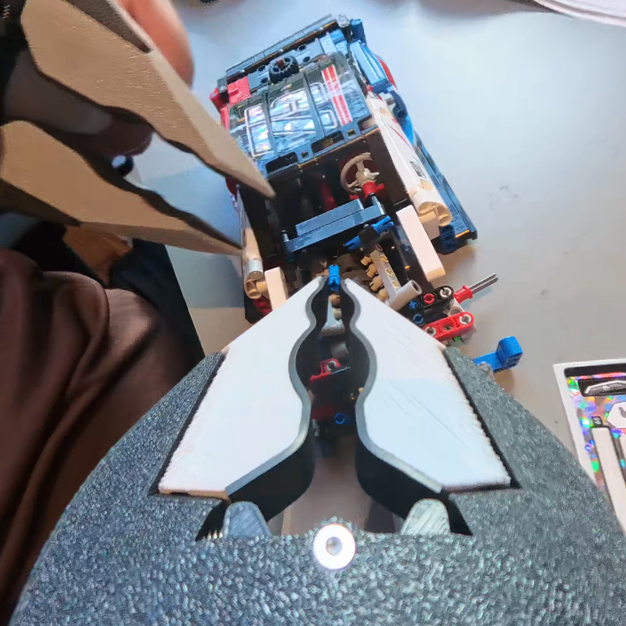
Quick one: depth of the point at [454, 25]?
11.1 inches
The point at [264, 398] closer than the grey table at [579, 192]? Write 1 for yes and 0 for no.
1
Give the depth of the partly built lego car at [326, 133] relative to the camera.
6.9 inches
distance camera the point at [423, 493]
2.5 inches
Depth reading at the point at [291, 487]?
2.8 inches
The point at [516, 512] and the point at [489, 5]: which is further from the camera?
The point at [489, 5]
Please report the distance between the lens and the point at [317, 496].
6.8 inches
